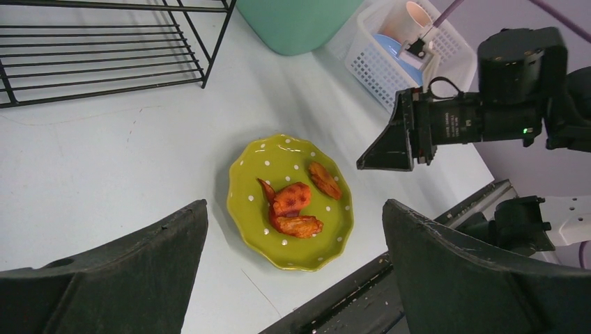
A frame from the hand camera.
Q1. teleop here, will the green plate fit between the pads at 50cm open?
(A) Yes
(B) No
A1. (A)

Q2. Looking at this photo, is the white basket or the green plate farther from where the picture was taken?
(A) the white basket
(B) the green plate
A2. (A)

